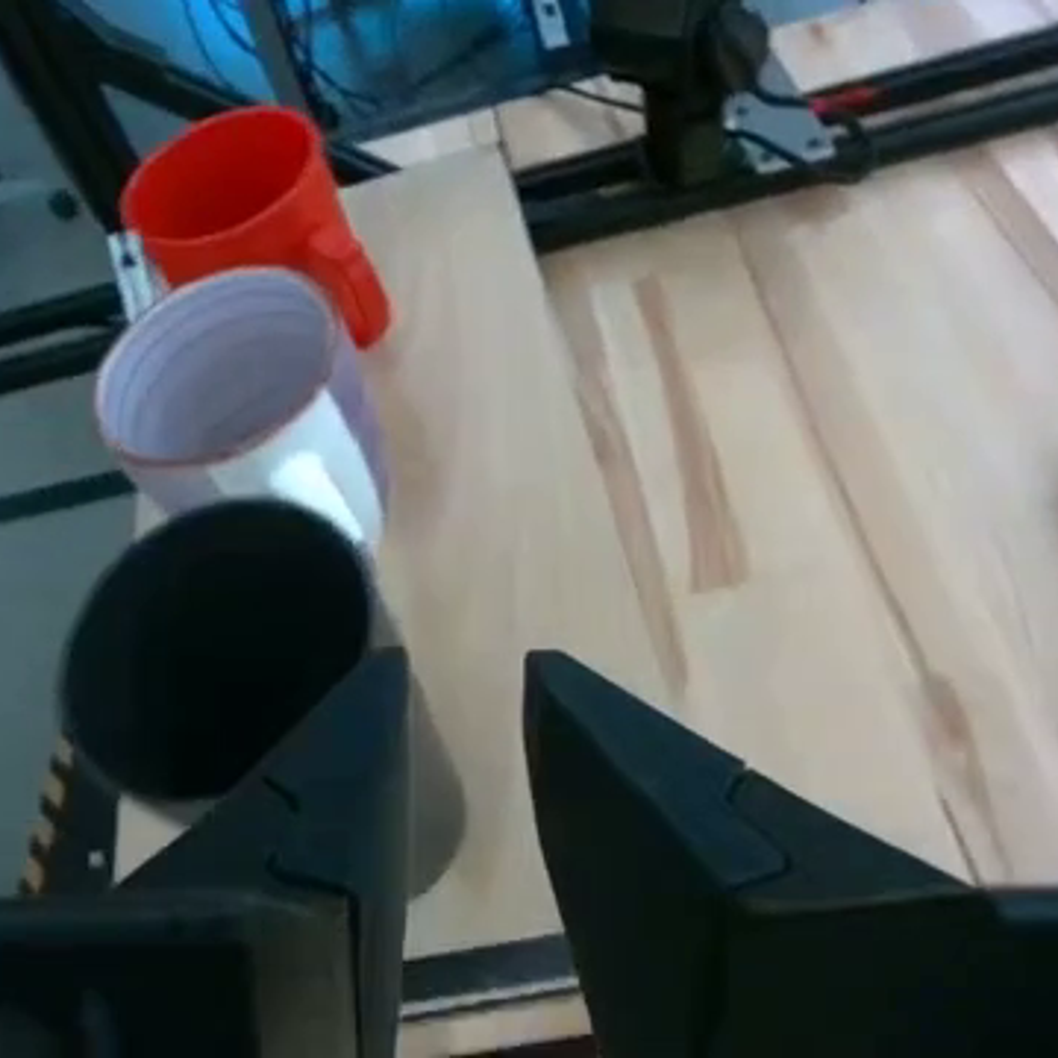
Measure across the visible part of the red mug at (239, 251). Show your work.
Actual size ≈ 7.5 cm
Opposite edges: (168, 281), (342, 210)
Size in pixels = sqrt((342 - 168)^2 + (281 - 210)^2) = 188 px
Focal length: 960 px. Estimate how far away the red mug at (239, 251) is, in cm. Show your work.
Distance = focal length * actual size / size in pixels = 960 * 7.5 / 188 = 38.3 cm
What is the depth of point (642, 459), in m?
0.545
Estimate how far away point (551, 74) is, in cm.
77.7
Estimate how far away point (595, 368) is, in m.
0.592
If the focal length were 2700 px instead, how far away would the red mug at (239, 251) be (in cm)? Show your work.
Distance = focal length * actual size / size in pixels = 2700 * 7.5 / 188 = 107.7 cm
